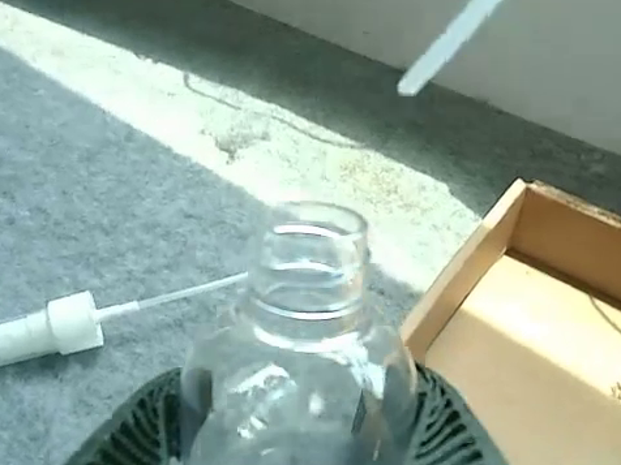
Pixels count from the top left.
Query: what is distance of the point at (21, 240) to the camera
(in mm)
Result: About 287mm.
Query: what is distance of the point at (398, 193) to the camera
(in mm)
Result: About 345mm.
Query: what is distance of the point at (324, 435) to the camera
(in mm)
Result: About 105mm.
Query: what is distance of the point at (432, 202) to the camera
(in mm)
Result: About 342mm.
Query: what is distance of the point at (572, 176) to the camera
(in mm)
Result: About 375mm.
